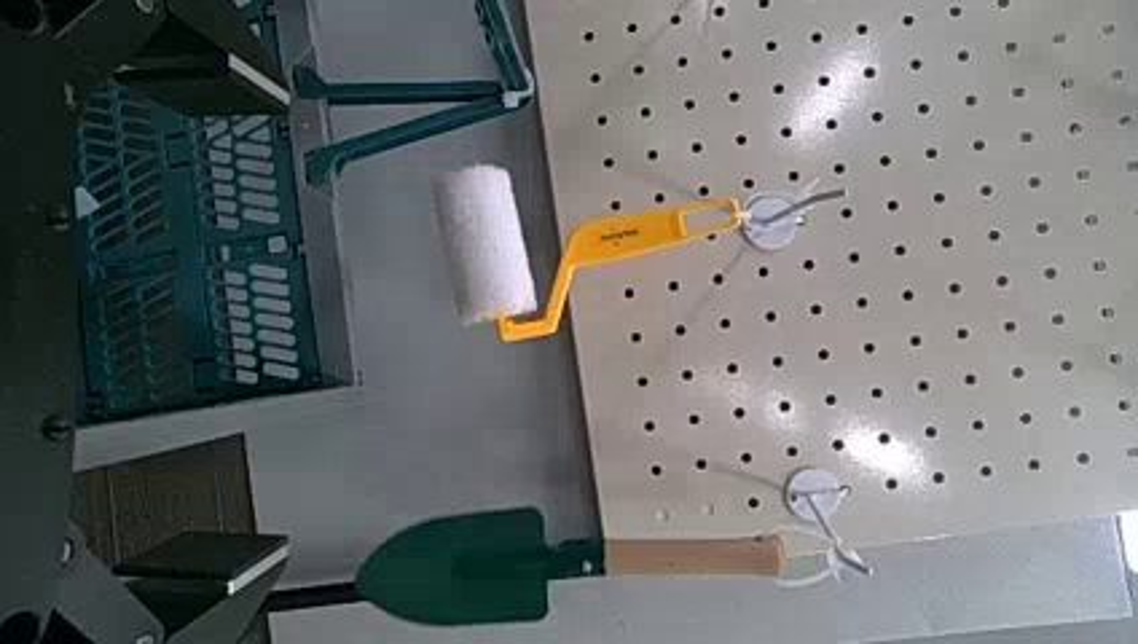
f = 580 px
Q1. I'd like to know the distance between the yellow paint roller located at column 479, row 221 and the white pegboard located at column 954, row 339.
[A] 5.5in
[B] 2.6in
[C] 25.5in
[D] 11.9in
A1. [D] 11.9in

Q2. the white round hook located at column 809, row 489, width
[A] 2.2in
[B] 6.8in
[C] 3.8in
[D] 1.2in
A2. [D] 1.2in

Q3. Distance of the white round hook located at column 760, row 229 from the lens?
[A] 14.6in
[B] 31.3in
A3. [A] 14.6in

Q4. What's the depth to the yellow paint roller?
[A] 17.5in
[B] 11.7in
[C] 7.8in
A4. [B] 11.7in

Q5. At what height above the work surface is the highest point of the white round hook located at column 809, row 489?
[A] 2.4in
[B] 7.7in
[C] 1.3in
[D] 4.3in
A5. [C] 1.3in

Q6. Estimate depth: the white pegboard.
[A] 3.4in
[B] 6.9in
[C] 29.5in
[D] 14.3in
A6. [D] 14.3in

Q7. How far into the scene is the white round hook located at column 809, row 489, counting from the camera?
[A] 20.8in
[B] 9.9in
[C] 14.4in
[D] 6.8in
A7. [C] 14.4in

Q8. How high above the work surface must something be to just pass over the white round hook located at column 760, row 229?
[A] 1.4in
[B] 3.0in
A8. [A] 1.4in

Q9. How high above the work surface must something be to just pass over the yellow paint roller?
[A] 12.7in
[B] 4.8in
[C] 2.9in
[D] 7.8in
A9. [B] 4.8in

